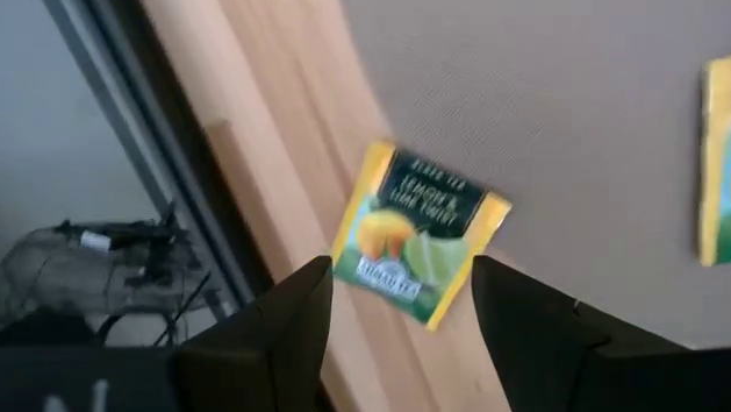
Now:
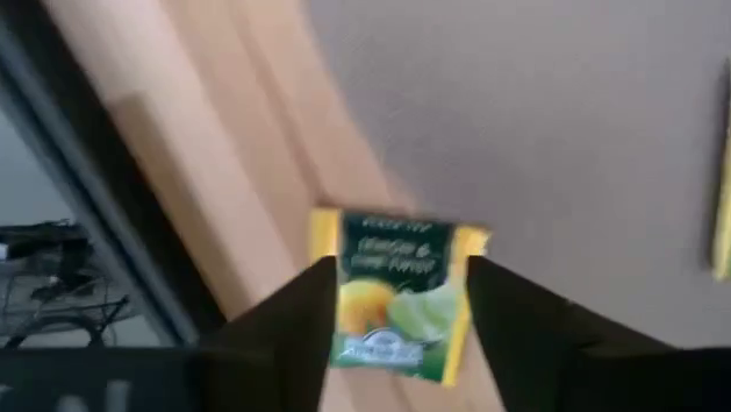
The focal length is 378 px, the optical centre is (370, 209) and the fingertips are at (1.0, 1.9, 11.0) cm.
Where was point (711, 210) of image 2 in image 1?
[694, 203]
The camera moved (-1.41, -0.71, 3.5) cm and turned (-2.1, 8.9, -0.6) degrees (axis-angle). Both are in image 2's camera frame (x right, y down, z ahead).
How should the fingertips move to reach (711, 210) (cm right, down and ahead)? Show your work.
Same point in image 1: (694, 203)
Lens distortion: small
Without the rotation = (694, 203) rotated by (2.1, -8.9, 0.6) degrees = (604, 193)
Disparity in x = 604 - 711 = -107 px
Pixels from centre = 604 - 370 = 234 px
Depth = (focal length · move right - pixels from centre · move ahead) / disparity = (378 · (-1.41) - 234 · 3.5) / (-107) = (-532.98 - 819) / (-107) = -1351.98 / (-107) = 12.6 cm
Right of the camera ≈ 11.6 cm
Down from the camera ≈ 0.0 cm
From the fingertips = (right, down, depth) - fingertips = (11.6, 0.0, 12.6) - (1.0, 1.9, 11.0) = (10.6, -1.9, 1.6) cm
Between the fingers? no
